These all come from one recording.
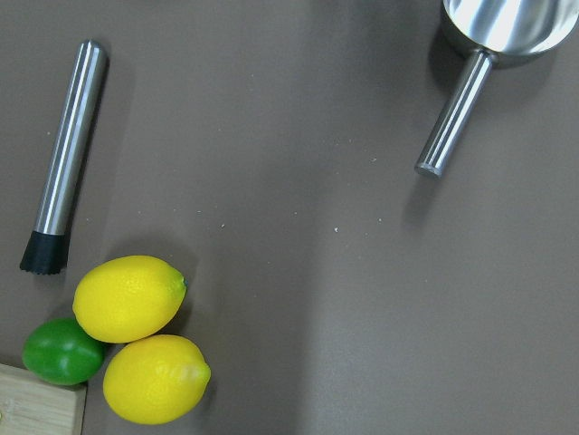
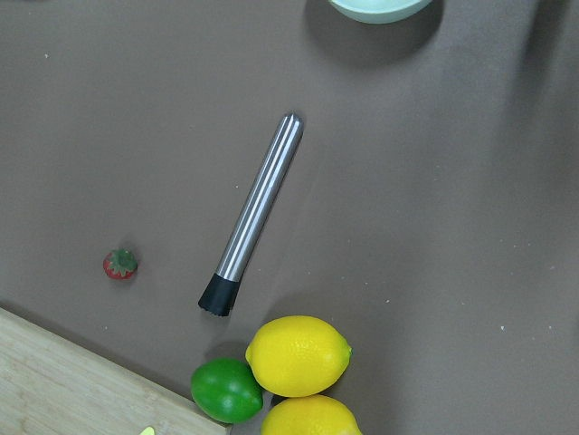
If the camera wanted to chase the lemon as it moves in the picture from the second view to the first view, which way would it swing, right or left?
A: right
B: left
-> B
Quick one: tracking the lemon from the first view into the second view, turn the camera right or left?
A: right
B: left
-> A
